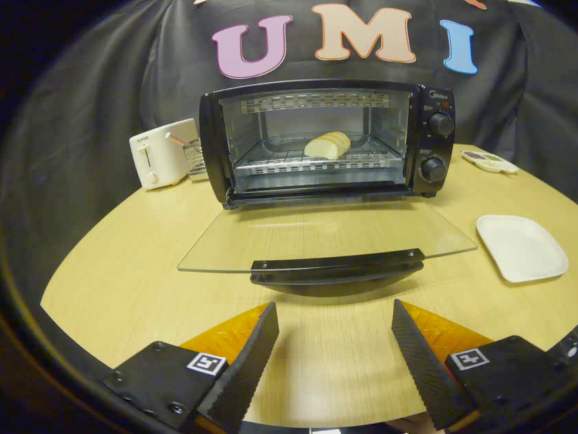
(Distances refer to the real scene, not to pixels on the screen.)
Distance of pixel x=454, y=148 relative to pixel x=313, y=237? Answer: ~68.7 centimeters
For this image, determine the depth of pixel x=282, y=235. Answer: ~29.5 centimeters
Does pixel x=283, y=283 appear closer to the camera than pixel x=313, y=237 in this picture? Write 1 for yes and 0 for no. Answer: 1
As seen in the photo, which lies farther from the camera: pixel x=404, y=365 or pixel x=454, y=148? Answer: pixel x=454, y=148
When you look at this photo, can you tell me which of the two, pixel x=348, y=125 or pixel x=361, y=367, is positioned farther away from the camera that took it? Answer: pixel x=348, y=125
